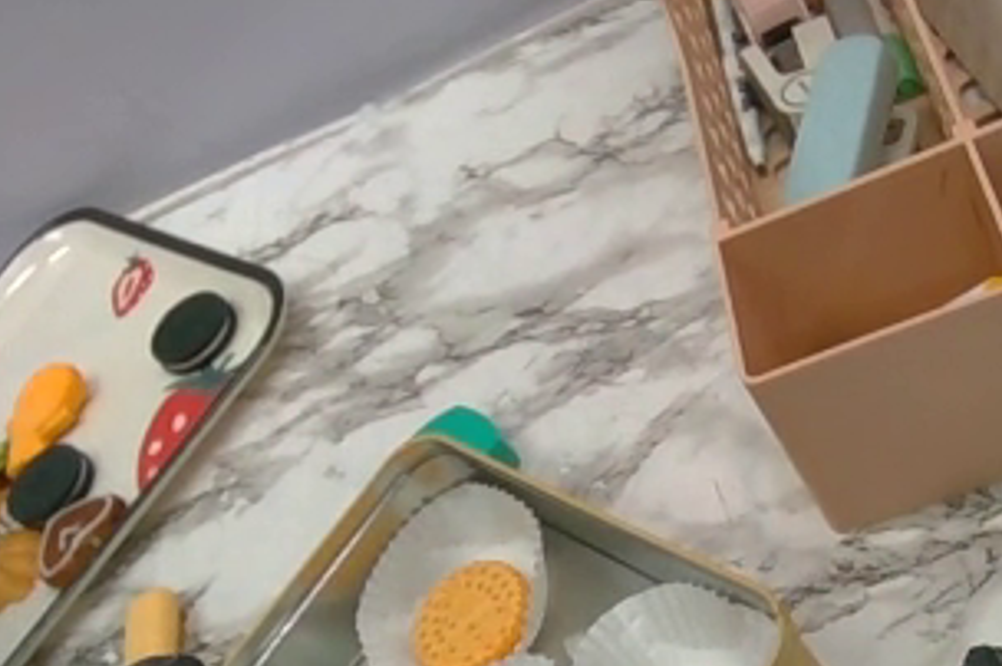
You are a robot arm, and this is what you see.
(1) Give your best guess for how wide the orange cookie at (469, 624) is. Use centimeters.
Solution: Approx. 5.0 cm.
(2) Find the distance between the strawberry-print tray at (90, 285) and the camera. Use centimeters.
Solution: Approx. 73.6 cm.
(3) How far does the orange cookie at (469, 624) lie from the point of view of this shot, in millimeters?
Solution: Approx. 462 mm.
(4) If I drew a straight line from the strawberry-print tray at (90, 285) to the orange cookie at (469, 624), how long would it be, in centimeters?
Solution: Approx. 40.8 cm.
